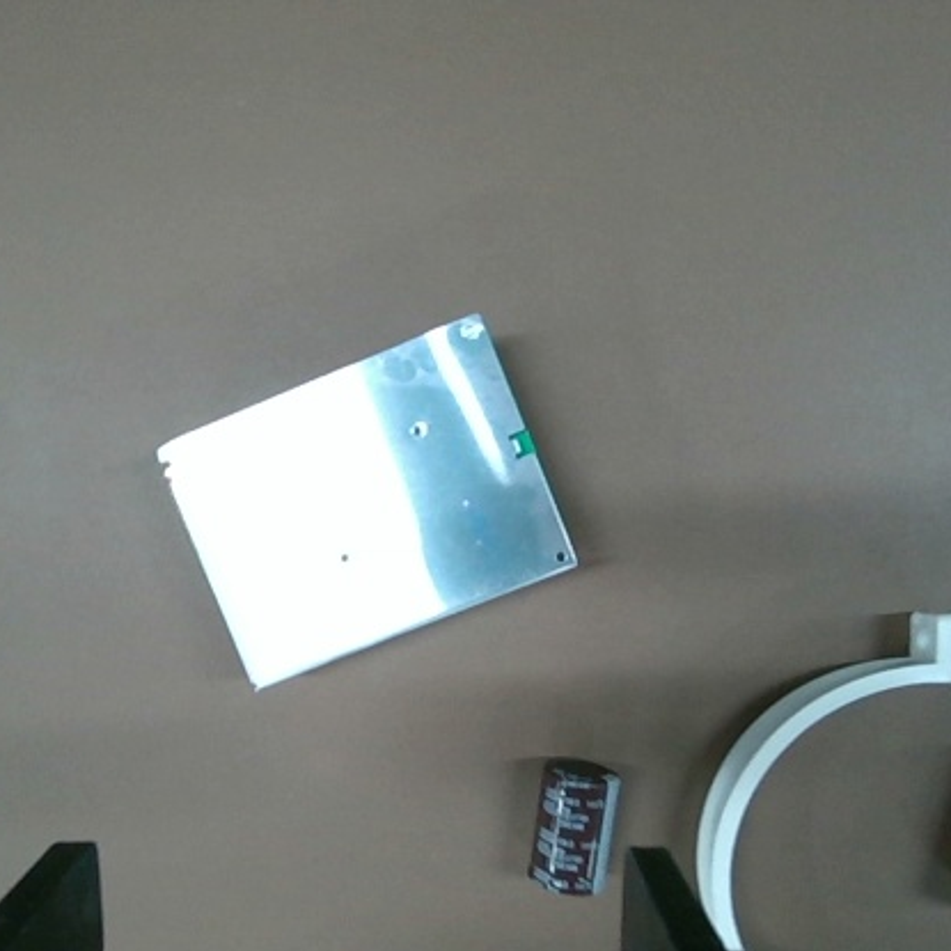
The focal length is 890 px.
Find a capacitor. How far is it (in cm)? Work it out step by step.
Pixel: (580, 789)
Edges: (565, 891), (583, 762)
Apparent size = √((583 - 565)² + (891 - 762)²) = 130 px
True size ≈ 4.9 cm
Distance from the camera = focal length · true size / apparent size = 890 · 4.9 / 130 = 33.5 cm
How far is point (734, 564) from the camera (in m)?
0.355
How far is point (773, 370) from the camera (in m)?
0.349
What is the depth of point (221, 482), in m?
0.330
